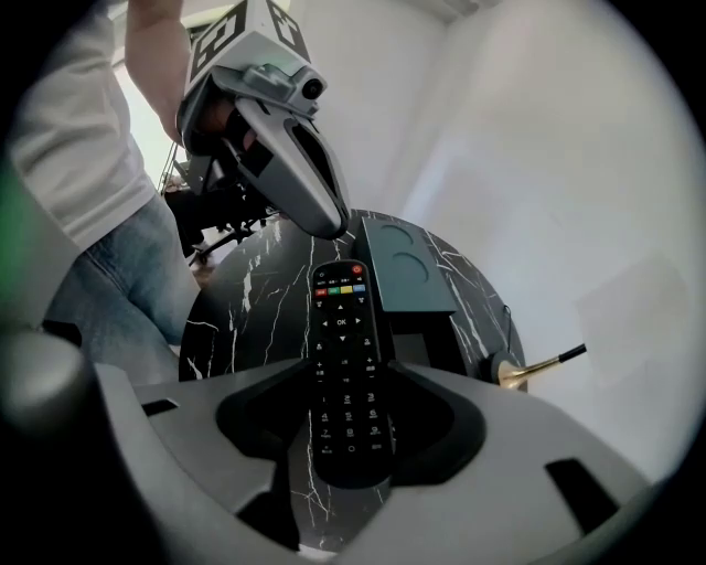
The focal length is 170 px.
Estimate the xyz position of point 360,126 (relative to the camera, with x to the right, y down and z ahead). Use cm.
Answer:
(4.8, -119.4, 101.3)

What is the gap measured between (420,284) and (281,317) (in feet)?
0.799

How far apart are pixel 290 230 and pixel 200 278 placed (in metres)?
1.133

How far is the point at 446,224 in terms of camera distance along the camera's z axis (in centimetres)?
72.8

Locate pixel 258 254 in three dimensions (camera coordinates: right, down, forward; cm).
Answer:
(-20.1, -5.6, 32.1)

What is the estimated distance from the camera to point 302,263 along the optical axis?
1.099ft

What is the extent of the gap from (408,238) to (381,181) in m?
1.266

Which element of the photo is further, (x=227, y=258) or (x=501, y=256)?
(x=501, y=256)

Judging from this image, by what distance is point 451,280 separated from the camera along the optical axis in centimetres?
43.1

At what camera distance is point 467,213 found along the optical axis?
0.602 metres

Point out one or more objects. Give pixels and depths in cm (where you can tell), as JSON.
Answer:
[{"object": "round black marble table", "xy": [248, 288], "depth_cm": 27.0}, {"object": "black remote control", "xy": [346, 351]}, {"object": "teal tray", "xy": [403, 265], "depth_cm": 30.3}]

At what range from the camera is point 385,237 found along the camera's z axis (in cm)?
34.4

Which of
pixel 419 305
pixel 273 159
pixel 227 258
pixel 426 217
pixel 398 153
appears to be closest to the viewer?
pixel 273 159

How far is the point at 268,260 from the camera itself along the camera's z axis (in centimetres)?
31.8

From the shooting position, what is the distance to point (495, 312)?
1.320 feet

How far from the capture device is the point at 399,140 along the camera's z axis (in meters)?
1.084

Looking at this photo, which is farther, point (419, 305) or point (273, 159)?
point (419, 305)

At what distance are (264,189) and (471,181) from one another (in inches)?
32.31
